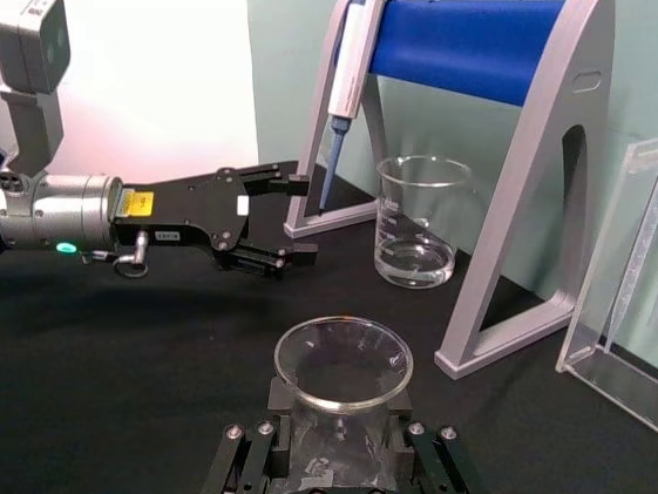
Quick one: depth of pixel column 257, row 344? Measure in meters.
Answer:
0.402 meters
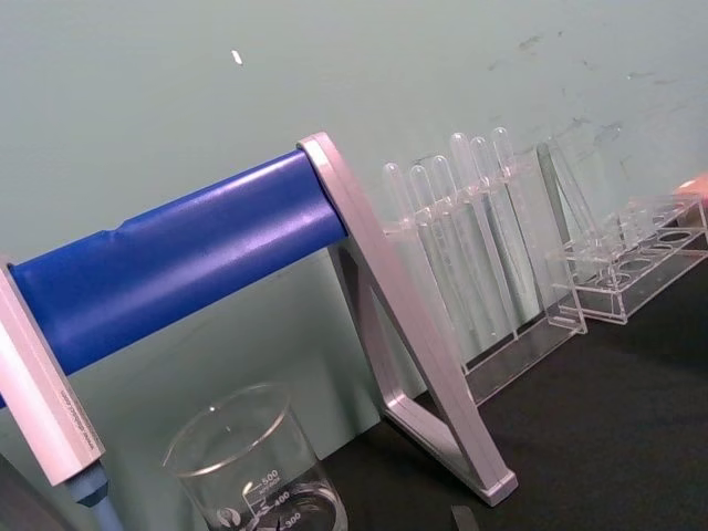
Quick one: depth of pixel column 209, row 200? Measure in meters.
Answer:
0.265 meters
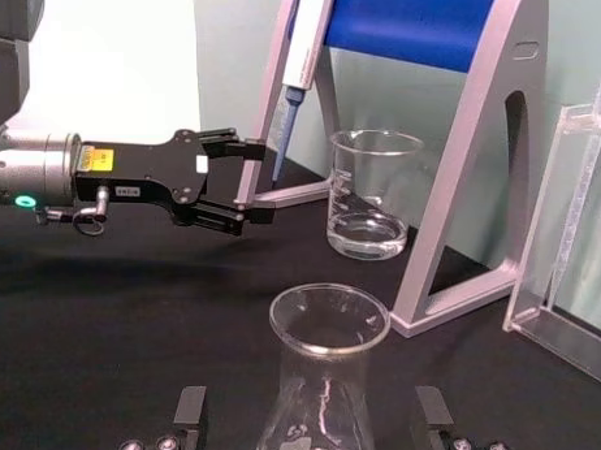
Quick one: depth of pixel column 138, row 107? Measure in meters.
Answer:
1.060 meters
